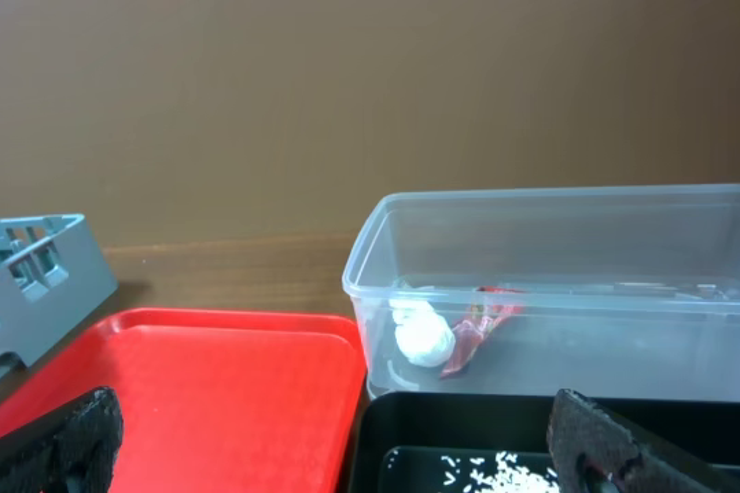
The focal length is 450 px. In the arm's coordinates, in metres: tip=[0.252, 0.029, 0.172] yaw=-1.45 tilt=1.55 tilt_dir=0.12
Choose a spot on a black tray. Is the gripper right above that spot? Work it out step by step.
Black tray: at (419, 426)
Going straight down, the gripper lands: below the picture
Error right in the picture ≈ 0.034 m
Error up in the picture ≈ 0.146 m
Picture right, in the arm's axes = (cos(yaw), sin(yaw)) = (cos(-1.45), sin(-1.45)) = (0.121, -0.993)
Picture up, in the arm's axes = (-sin(yaw), cos(yaw)) = (0.993, 0.121)
Move = error right * picture right + error up * picture up = 0.034 * (0.121, -0.993) + 0.146 * (0.993, 0.121) = (0.149, -0.016) m
Goal = tip + move = (0.252, 0.029) + (0.149, -0.016) = (0.401, 0.013) m
Length of the move = sqrt(0.149^2 + (-0.016)^2) = 0.150 m
Lined up (within 0.02 m)? 0.150 >= 0.02, so no
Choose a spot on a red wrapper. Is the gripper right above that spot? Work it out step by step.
Red wrapper: at (483, 316)
Going straight down, the gripper lands: below the picture
Error right in the picture ≈ 0.080 m
Error up in the picture ≈ 0.161 m
Picture right, in the arm's axes = (cos(yaw), sin(yaw)) = (cos(-1.45), sin(-1.45)) = (0.121, -0.993)
Picture up, in the arm's axes = (-sin(yaw), cos(yaw)) = (0.993, 0.121)
Move = error right * picture right + error up * picture up = 0.080 * (0.121, -0.993) + 0.161 * (0.993, 0.121) = (0.170, -0.060) m
Goal = tip + move = (0.252, 0.029) + (0.170, -0.060) = (0.422, -0.031) m
Length of the move = sqrt(0.170^2 + (-0.060)^2) = 0.180 m
Lined up (within 0.02 m)? 0.180 >= 0.02, so no
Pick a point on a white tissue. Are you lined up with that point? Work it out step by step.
White tissue: at (423, 334)
Going straight down, the gripper lands: below the picture
Error right in the picture ≈ 0.043 m
Error up in the picture ≈ 0.175 m
Picture right, in the arm's axes = (cos(yaw), sin(yaw)) = (cos(-1.45), sin(-1.45)) = (0.121, -0.993)
Picture up, in the arm's axes = (-sin(yaw), cos(yaw)) = (0.993, 0.121)
Move = error right * picture right + error up * picture up = 0.043 * (0.121, -0.993) + 0.175 * (0.993, 0.121) = (0.179, -0.022) m
Goal = tip + move = (0.252, 0.029) + (0.179, -0.022) = (0.431, 0.007) m
Length of the move = sqrt(0.179^2 + (-0.022)^2) = 0.180 m
Lined up (within 0.02 m)? 0.180 >= 0.02, so no
